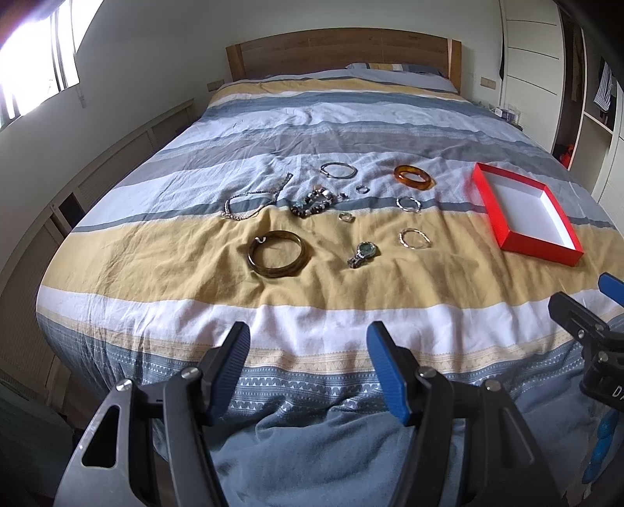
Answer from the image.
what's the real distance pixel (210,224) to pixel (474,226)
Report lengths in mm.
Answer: 415 mm
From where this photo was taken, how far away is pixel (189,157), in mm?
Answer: 596 mm
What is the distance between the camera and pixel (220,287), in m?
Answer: 0.276 m
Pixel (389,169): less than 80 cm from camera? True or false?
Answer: True
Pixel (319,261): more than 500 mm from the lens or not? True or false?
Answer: False
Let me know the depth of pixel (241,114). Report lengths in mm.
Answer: 915 mm
